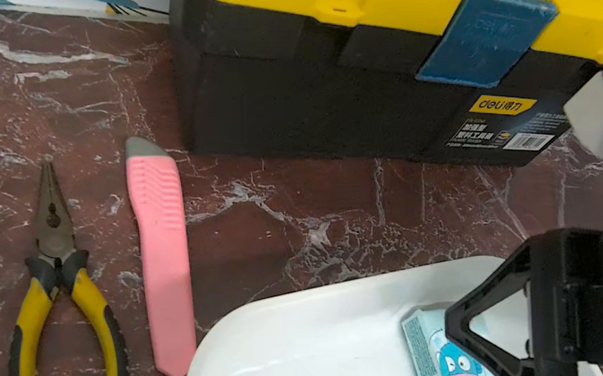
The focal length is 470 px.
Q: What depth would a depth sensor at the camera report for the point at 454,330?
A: 0.242 m
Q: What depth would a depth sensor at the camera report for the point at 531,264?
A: 0.190 m
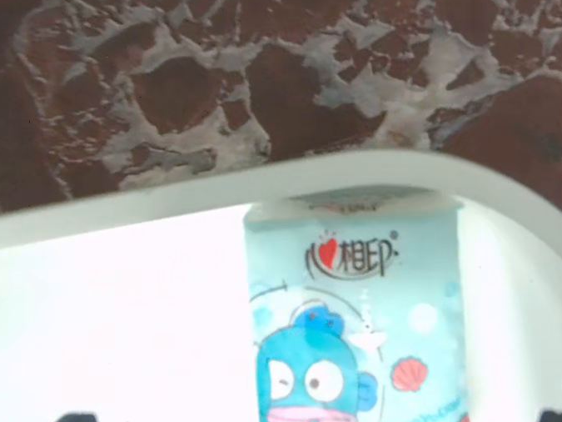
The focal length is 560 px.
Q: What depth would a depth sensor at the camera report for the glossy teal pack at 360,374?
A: 0.140 m
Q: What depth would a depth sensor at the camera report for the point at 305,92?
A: 0.161 m
